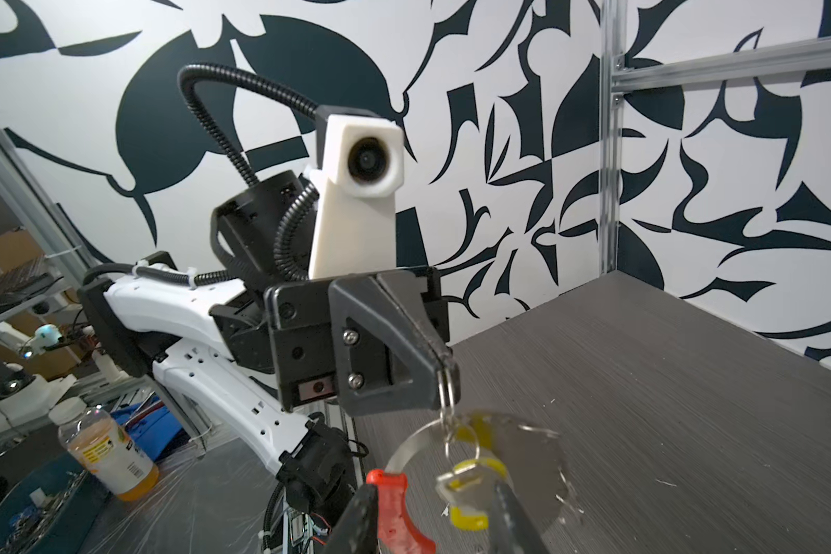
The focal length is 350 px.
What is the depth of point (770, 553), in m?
0.37
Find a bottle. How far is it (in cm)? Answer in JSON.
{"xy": [95, 440], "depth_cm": 57.2}
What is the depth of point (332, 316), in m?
0.17
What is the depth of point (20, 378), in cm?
91.1
